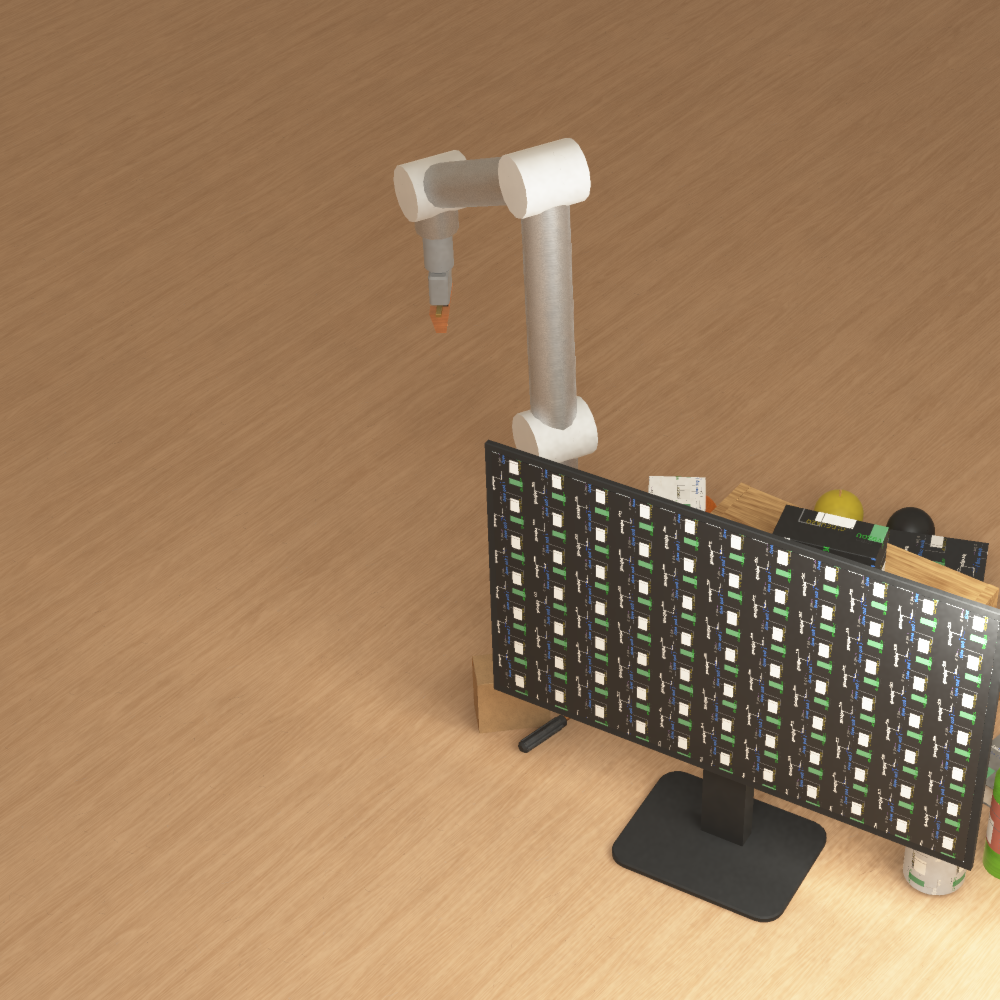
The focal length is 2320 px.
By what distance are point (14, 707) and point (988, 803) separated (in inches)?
48.47

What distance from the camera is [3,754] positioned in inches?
114.80

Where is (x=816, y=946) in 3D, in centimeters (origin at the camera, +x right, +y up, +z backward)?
(36.1, -50.9, -264.3)

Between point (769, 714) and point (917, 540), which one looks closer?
point (769, 714)

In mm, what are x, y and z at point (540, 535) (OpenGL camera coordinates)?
(46, -40, -2607)

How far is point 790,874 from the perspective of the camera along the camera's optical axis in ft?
8.91

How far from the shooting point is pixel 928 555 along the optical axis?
3.07 m

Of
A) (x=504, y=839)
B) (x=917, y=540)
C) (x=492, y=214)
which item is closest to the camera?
(x=504, y=839)

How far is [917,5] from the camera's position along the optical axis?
4412mm

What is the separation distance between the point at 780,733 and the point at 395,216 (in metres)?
1.56

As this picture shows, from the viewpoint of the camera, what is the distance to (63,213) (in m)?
3.91

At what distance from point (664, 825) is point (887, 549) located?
0.45 meters

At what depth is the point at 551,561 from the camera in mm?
2623

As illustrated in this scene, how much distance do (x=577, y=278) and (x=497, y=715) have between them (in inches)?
40.62

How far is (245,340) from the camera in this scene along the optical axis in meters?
3.61

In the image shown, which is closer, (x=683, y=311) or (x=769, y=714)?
(x=769, y=714)

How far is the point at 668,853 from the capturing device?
274.5 cm
